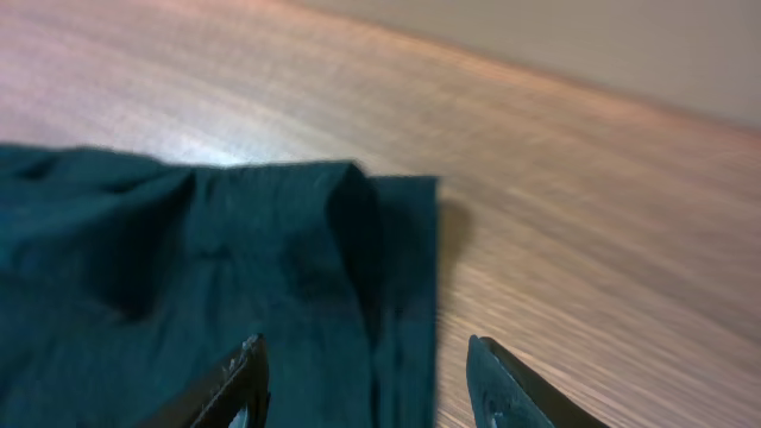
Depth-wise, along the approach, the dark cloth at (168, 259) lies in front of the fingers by 12.8cm.
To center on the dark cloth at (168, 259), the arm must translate left.
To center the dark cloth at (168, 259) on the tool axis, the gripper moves 12.8cm to the left and 5.2cm down.
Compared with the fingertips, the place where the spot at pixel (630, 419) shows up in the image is lower.
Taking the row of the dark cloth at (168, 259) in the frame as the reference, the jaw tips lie below it.
